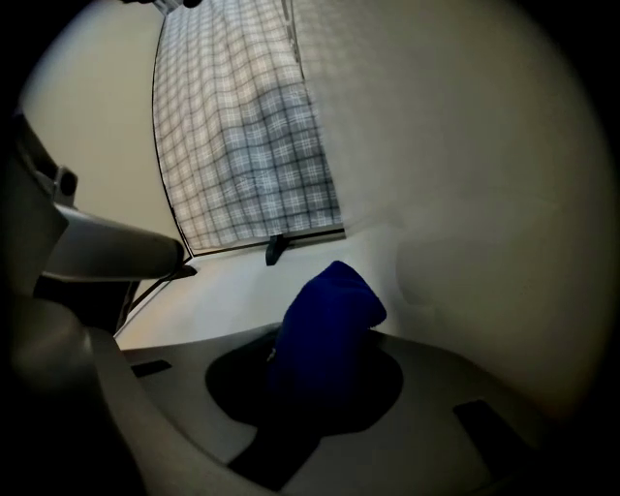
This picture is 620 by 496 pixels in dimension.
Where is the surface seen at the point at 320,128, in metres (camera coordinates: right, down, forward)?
(0.025, -0.324, 0.325)

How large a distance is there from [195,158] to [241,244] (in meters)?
0.369

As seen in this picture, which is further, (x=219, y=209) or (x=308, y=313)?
(x=219, y=209)

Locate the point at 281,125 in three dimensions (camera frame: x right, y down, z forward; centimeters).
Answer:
(-8.3, -35.2, 33.7)

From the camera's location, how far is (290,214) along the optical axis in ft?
1.408

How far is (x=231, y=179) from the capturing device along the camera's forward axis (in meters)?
0.409

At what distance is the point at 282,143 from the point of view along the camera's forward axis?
358 millimetres

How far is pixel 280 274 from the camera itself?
1.155 ft

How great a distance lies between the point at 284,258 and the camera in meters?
0.414

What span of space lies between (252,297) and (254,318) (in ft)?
0.189

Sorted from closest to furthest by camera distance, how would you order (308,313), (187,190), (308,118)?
(308,313) < (308,118) < (187,190)

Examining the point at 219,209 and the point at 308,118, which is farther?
the point at 219,209

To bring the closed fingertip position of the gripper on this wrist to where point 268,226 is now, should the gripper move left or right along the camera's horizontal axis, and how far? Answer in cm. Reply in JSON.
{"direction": "left", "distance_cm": 12.4}

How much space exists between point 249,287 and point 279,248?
15.2 cm

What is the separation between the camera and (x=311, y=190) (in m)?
0.399

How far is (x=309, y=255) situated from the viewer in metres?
0.399

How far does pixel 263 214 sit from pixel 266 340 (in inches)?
16.43

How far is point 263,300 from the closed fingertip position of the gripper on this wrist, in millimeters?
210

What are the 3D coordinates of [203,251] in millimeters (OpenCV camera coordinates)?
(-453, 7, 543)

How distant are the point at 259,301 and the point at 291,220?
0.823 ft

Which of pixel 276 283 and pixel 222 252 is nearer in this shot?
pixel 276 283

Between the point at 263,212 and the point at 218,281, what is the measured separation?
0.247 m

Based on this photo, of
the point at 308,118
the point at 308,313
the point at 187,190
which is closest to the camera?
the point at 308,313

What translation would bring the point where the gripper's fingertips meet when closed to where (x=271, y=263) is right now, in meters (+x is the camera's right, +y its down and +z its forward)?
(-0.101, -0.016, 0.290)

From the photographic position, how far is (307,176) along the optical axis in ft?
1.267

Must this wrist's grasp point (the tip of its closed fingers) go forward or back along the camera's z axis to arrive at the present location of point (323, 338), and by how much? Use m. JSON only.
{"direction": "back", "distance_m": 0.038}

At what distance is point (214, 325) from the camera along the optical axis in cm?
24.9
